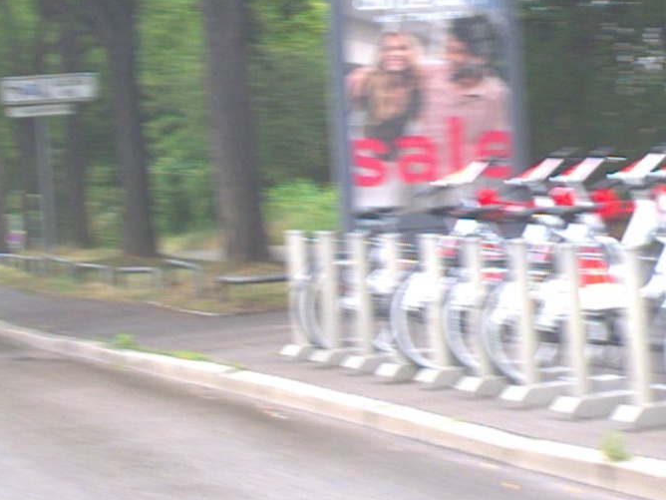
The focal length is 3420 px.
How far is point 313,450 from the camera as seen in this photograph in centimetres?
1635

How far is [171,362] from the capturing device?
23359 millimetres

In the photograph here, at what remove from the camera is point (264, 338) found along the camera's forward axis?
79.5 ft

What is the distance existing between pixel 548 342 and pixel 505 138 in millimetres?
8961

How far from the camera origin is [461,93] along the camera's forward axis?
2505 cm

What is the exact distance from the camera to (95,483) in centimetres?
1524

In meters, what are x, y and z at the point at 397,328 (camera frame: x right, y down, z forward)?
(0.37, 0.44, 19.48)

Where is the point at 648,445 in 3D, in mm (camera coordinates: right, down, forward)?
(1274, 784, 13802)

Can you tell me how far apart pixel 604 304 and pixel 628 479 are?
2.05 meters

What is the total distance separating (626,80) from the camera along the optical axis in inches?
1746

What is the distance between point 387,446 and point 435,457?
714mm

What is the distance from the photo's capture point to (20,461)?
54.3 feet

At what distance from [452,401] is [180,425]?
1.66 meters

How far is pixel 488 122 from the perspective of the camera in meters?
25.1

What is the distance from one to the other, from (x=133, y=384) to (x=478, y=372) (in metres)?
4.97

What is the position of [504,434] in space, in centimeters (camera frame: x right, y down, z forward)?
(78, 84, 1560)

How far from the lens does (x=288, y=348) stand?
22.6 m

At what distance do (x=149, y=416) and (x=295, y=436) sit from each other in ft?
8.41
